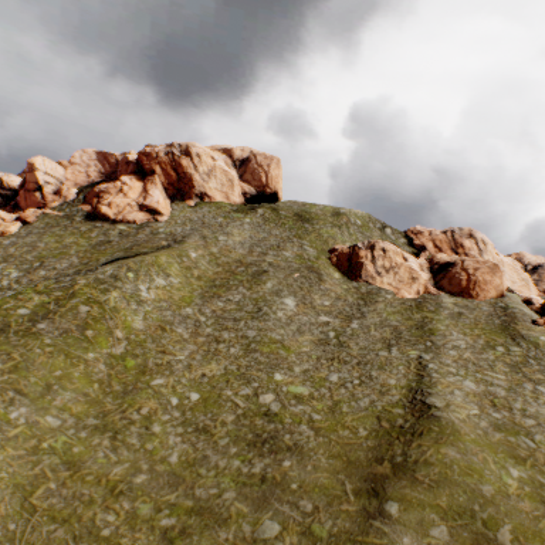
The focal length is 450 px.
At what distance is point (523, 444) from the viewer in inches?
1105

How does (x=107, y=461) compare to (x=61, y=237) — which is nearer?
(x=107, y=461)

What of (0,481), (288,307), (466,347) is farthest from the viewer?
(288,307)

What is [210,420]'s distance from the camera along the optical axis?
1311 inches

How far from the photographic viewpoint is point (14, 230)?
237 feet

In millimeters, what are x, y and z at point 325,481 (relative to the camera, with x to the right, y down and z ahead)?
(3205, 12467, 25937)

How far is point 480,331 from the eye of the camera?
45153mm

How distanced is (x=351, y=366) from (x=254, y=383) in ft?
29.1

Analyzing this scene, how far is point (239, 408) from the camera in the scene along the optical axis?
1365 inches

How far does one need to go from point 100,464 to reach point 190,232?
46.5 metres

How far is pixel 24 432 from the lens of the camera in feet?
98.2

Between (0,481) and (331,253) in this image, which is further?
(331,253)

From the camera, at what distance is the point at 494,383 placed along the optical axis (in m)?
35.6

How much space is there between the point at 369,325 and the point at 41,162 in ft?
219

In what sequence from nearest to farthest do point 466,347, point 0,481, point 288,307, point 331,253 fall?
point 0,481
point 466,347
point 288,307
point 331,253

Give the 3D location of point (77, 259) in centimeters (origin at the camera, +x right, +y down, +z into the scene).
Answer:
(-2551, -144, 6540)

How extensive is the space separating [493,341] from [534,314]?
44.2 feet

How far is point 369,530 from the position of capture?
71.6 feet

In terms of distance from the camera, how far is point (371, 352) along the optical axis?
4210 centimetres

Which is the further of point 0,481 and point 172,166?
point 172,166

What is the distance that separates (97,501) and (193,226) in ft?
170

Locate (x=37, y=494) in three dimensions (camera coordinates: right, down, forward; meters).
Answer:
(-12.55, 12.20, 25.98)

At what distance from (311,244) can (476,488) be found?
2057 inches
